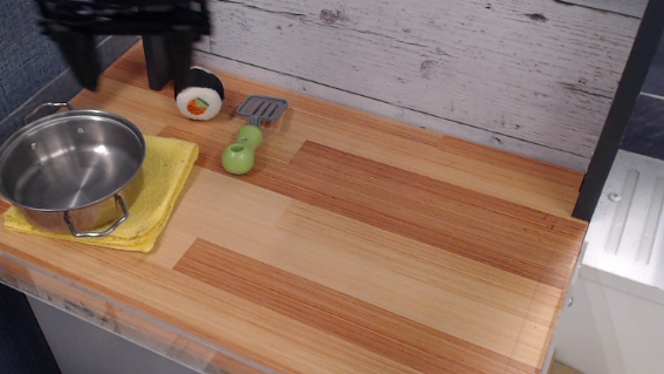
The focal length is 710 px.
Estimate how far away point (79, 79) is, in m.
0.433
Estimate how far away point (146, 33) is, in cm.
41.7
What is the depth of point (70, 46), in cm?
41.1
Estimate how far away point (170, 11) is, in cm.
41.7
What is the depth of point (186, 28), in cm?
40.4
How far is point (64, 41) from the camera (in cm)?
40.8
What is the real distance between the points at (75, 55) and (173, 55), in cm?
5.7
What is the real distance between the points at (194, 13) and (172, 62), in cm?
3.2
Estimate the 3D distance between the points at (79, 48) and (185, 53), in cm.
6.1
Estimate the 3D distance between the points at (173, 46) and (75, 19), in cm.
5.8
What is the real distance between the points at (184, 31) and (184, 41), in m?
0.007
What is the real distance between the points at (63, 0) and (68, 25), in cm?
1.5
